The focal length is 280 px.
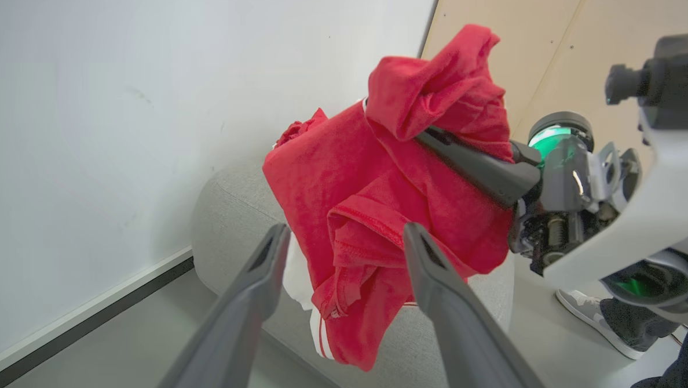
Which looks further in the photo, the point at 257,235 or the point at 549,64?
the point at 549,64

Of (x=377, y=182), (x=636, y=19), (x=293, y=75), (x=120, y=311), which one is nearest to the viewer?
(x=377, y=182)

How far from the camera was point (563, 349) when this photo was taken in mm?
782

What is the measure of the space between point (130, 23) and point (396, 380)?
645 millimetres

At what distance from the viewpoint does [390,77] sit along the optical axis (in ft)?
0.47

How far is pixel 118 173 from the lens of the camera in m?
0.48

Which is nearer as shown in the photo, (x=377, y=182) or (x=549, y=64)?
(x=377, y=182)

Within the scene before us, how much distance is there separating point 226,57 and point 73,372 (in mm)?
673

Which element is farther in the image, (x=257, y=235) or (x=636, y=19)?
(x=636, y=19)

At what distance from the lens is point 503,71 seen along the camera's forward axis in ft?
3.69

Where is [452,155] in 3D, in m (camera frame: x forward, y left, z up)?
(0.169, -0.064, 0.023)

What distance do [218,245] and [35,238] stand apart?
26.8 centimetres

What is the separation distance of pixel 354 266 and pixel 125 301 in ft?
2.09

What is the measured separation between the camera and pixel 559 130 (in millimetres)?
197

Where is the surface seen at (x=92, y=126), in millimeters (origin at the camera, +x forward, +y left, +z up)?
(419, 386, 104)

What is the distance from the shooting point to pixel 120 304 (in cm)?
56.4

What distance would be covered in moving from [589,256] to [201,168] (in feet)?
2.21

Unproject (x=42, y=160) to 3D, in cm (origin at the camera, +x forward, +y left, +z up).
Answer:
(37.8, 42.8, 4.9)

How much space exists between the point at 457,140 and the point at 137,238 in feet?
2.08

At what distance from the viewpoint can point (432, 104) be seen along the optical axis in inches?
5.57

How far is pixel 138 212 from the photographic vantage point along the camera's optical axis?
0.54 m

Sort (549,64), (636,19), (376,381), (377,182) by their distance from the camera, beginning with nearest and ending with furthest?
(377,182)
(376,381)
(636,19)
(549,64)

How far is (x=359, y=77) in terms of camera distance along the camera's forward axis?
111.4 cm
